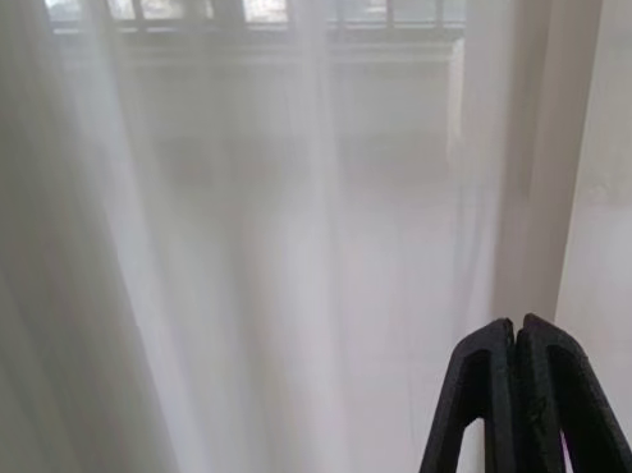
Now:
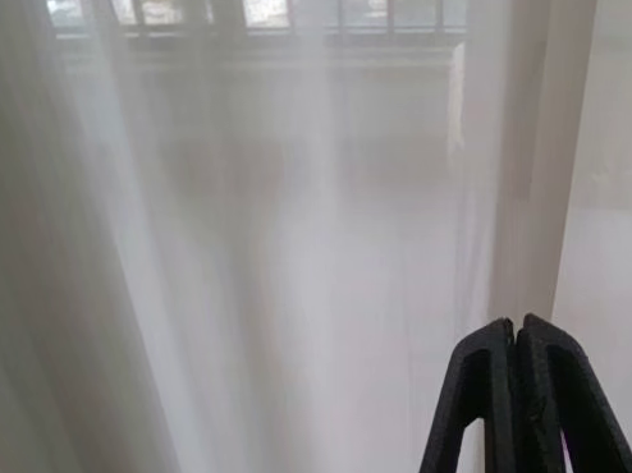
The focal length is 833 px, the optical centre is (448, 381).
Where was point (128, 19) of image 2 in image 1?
[126, 14]
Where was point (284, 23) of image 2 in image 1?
[283, 18]
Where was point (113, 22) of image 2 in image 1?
[109, 17]
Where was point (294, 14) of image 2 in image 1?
[293, 9]
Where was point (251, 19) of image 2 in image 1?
[250, 14]
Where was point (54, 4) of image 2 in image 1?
out of view
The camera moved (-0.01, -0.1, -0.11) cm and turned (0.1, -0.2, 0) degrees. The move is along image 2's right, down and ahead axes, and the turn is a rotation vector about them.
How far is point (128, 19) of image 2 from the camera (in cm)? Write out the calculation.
Same point in image 1: (126, 14)
Lens distortion: small
With the camera's turn undone = (126, 14) rotated by (-0.1, 0.2, 0) degrees = (130, 16)
Parallax in y = 16 − 19 = -3 px, too small to triangulate
Depth by eye ≈ 42.6 cm
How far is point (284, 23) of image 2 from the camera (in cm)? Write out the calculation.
Same point in image 1: (283, 18)
Lens distortion: small
With the camera's turn undone = (283, 18) rotated by (-0.1, 0.2, 0) degrees = (286, 20)
Parallax in y = 20 − 23 = -3 px, too small to triangulate
Depth by eye ≈ 43.4 cm
